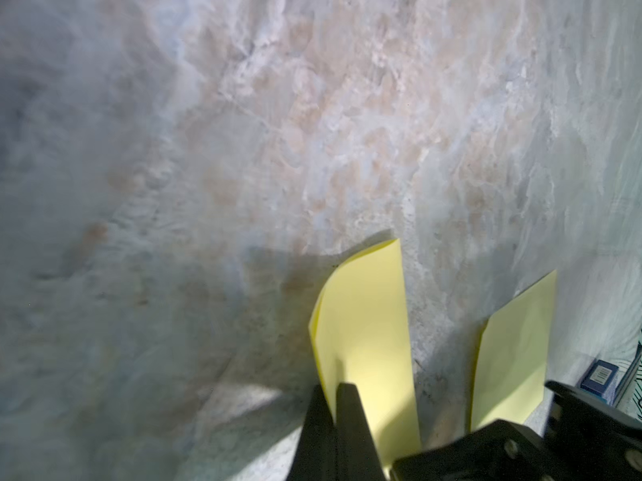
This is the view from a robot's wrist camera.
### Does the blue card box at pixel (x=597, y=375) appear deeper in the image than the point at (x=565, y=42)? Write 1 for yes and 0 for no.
1

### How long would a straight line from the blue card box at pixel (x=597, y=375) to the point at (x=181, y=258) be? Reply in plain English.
The distance from the blue card box at pixel (x=597, y=375) to the point at (x=181, y=258) is 0.456 meters.

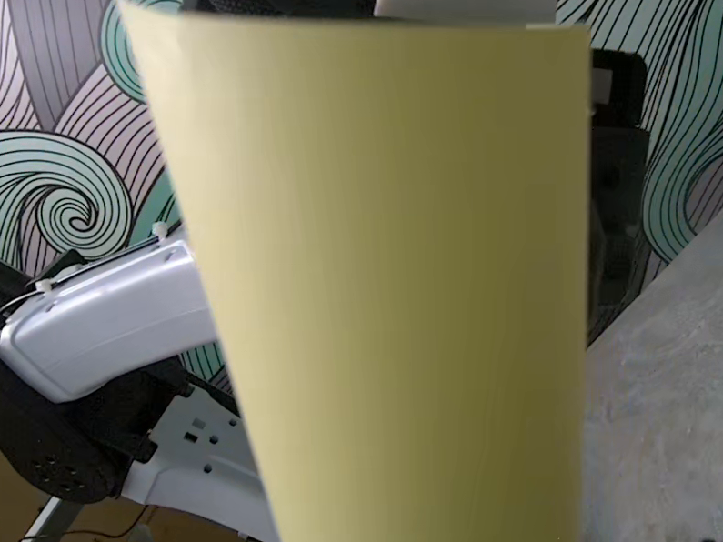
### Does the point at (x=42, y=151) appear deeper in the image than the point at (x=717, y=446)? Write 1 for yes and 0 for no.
1

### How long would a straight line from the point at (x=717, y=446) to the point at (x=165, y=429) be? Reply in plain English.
The distance from the point at (x=717, y=446) to the point at (x=165, y=429) is 0.402 meters.

